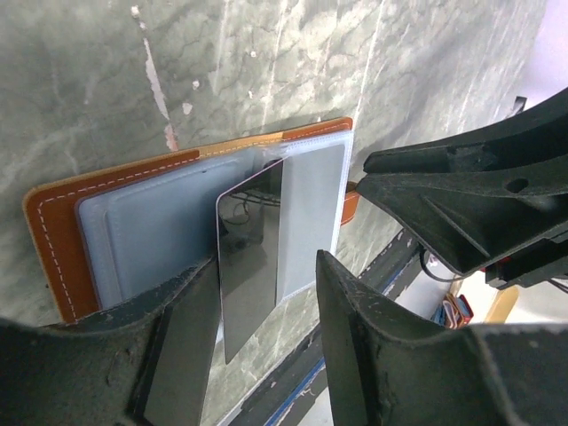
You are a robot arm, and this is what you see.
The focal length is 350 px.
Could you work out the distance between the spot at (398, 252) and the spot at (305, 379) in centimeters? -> 16.2 cm
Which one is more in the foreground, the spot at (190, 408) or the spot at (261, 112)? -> the spot at (190, 408)
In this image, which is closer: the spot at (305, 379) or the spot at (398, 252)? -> the spot at (305, 379)
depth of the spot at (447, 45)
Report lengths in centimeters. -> 27.2 cm
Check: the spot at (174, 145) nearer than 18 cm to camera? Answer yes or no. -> yes
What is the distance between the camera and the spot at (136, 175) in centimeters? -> 11.2 cm
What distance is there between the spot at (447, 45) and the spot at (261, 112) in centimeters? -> 20.6 cm
